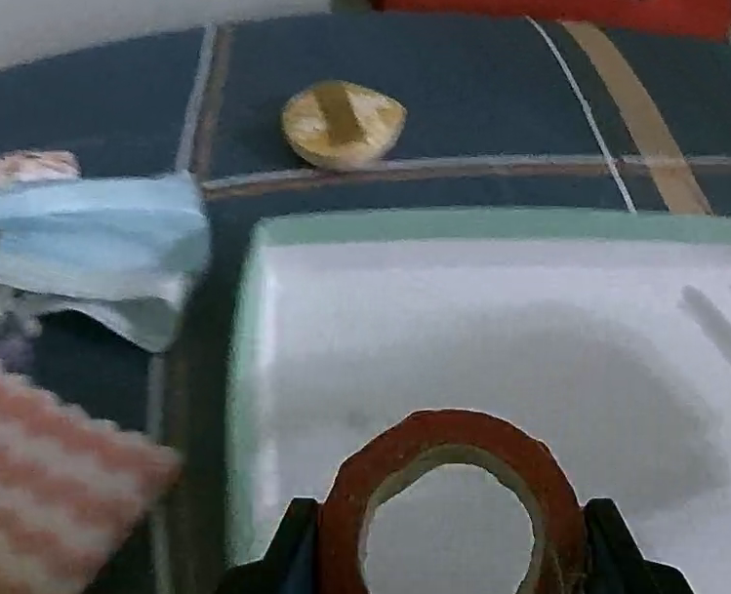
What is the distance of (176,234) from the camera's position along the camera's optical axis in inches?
8.64

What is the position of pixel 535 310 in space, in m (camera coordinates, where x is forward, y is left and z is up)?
(0.218, -0.063, -0.005)

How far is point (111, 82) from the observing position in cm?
30.9

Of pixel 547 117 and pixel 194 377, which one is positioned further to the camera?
pixel 547 117

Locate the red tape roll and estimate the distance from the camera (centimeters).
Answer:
(452, 574), 16.7 centimeters

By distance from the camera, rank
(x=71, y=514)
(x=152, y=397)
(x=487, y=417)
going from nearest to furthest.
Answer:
1. (x=487, y=417)
2. (x=71, y=514)
3. (x=152, y=397)

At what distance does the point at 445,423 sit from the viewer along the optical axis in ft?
0.377

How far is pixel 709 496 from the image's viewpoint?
178mm

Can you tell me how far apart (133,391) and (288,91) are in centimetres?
17.4

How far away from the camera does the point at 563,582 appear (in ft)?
0.306

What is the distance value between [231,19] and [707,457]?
0.387 meters

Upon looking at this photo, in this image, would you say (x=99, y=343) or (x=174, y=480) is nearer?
(x=174, y=480)

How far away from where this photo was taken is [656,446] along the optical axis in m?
0.189

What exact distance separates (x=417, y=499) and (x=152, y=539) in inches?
3.43

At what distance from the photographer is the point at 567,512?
0.100 metres

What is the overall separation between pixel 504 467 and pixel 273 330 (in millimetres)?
120

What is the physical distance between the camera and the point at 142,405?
20.0 centimetres

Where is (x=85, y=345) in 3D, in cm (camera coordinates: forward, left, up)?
(21.2, 10.8, -1.6)
